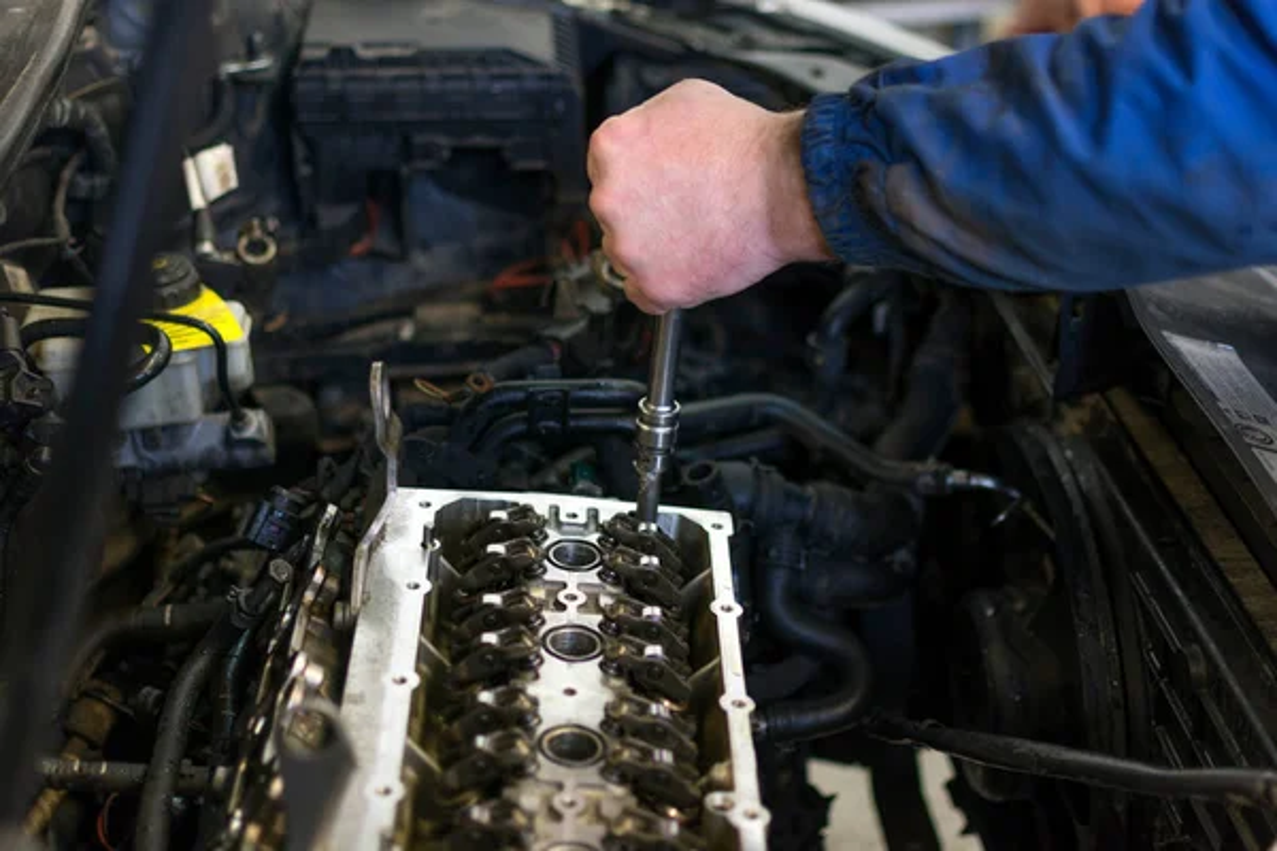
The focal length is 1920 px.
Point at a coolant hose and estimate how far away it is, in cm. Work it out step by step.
Location: (822, 649)
Edge pixels: (786, 569), (828, 735)
Size in pixels = √((828 - 786)² + (735 - 569)²) = 171 px
Physical size ≈ 9.6 cm
Depth = focal length · physical size / size in pixels = 1920 · 9.6 / 171 = 107.8 cm
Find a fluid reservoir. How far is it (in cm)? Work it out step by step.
Location: (188, 349)
Edge pixels: (32, 352), (247, 347)
Size in pixels = √((247 - 32)² + (352 - 347)²) = 215 px
Physical size ≈ 11.4 cm
Depth = focal length · physical size / size in pixels = 1920 · 11.4 / 215 = 101.8 cm
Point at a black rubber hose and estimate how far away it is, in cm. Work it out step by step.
Location: (756, 420)
Edge pixels: (458, 437), (994, 484)
Size in pixels = √((994 - 458)² + (484 - 437)²) = 538 px
Physical size ≈ 32.1 cm
Depth = focal length · physical size / size in pixels = 1920 · 32.1 / 538 = 114.6 cm
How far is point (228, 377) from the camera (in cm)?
102.3
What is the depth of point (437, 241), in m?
1.306
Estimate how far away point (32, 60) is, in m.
1.000
